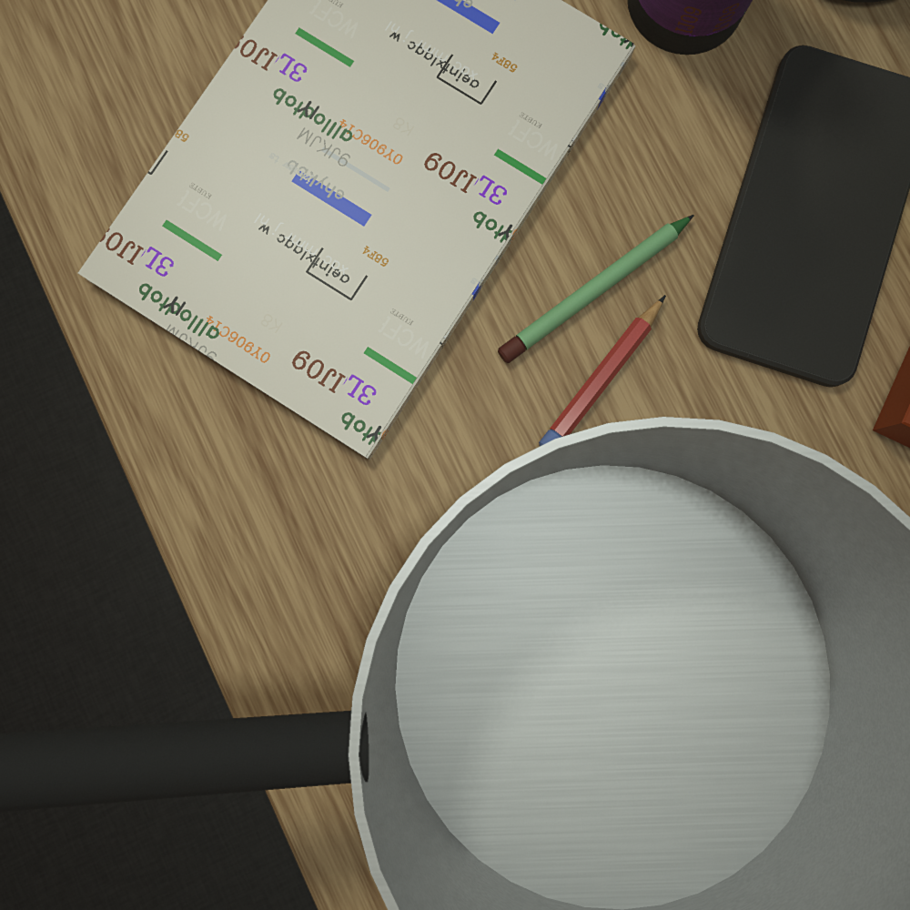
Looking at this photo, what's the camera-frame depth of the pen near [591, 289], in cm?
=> 37.6 centimeters
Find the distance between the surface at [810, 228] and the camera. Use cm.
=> 37.9 centimeters
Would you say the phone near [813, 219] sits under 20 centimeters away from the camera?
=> No
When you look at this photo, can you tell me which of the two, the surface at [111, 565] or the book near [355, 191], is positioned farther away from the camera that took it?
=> The surface at [111, 565]
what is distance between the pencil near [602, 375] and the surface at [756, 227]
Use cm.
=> 9.7 centimeters
